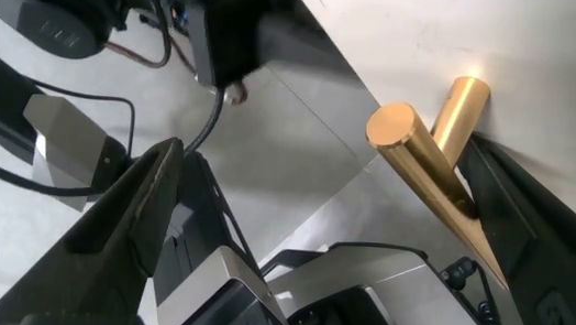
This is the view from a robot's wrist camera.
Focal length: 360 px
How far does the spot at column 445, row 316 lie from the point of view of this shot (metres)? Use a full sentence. The spot at column 445, row 316 has a depth from the camera of 0.475 metres.
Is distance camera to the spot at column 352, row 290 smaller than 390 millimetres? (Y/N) N
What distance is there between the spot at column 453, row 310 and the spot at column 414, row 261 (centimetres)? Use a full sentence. Measured point to point, the spot at column 453, row 310 and the spot at column 414, row 261 are 7.9 centimetres apart.
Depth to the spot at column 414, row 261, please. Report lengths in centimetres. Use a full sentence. In this image, the depth of the spot at column 414, row 261 is roughly 52.4 centimetres.
